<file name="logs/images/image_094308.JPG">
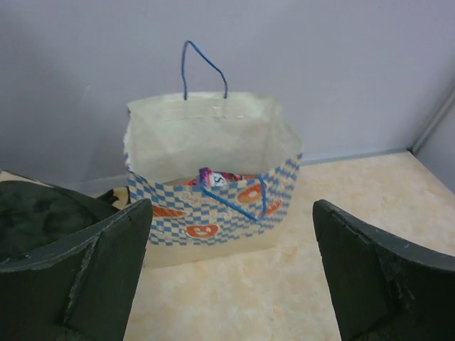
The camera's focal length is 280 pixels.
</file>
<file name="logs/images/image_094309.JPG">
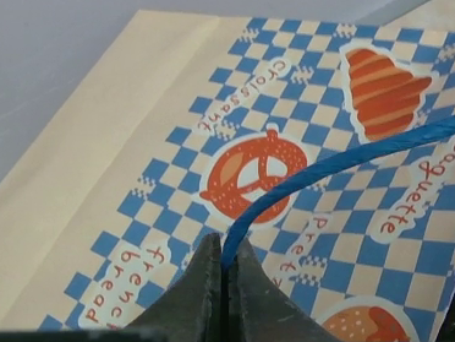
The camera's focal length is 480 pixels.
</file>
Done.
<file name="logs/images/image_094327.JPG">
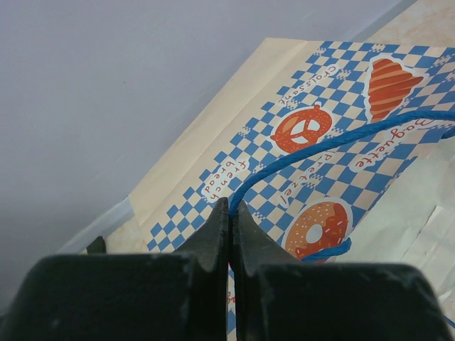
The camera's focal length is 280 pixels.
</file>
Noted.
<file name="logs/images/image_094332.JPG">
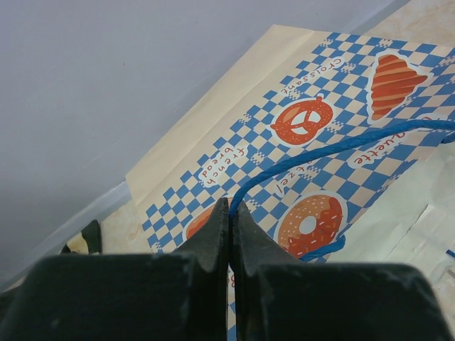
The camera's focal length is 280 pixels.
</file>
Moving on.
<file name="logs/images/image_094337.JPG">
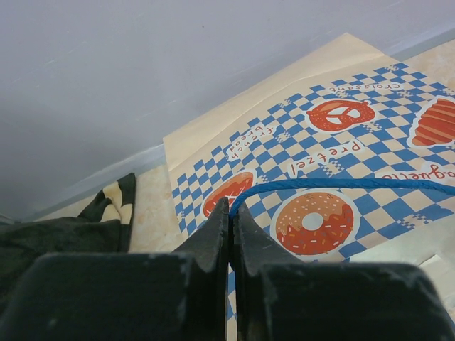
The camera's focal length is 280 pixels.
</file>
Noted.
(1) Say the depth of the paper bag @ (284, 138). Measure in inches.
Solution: 10
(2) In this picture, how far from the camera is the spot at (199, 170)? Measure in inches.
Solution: 12
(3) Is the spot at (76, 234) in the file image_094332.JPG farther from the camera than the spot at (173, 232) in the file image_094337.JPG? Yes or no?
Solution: Yes.
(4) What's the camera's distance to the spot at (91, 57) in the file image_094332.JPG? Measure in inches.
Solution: 14
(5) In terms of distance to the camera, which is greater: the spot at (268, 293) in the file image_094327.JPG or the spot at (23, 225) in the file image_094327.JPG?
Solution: spot at (23, 225) in the file image_094327.JPG
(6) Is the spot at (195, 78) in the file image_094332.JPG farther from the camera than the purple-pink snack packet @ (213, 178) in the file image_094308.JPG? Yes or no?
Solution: No.
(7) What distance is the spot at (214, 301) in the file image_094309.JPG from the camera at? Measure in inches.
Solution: 4
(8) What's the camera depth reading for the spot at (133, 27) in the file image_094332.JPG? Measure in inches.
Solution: 14
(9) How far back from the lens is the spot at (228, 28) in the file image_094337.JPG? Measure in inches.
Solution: 15
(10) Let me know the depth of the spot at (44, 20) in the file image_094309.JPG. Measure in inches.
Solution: 14
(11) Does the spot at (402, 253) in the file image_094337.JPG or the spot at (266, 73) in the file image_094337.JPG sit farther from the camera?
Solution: spot at (266, 73) in the file image_094337.JPG
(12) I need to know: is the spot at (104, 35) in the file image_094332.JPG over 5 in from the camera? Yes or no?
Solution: Yes.
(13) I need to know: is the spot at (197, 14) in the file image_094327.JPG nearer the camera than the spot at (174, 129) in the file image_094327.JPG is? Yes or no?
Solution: Yes.
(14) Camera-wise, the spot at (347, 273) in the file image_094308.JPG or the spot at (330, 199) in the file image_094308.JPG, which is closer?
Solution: spot at (347, 273) in the file image_094308.JPG
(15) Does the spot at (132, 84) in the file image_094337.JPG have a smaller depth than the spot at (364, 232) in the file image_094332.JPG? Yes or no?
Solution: No.
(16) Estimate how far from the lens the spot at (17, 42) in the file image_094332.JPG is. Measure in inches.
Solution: 12
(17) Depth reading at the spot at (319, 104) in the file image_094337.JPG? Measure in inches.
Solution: 10
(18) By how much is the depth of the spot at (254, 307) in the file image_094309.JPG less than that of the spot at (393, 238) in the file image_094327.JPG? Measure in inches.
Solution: 10
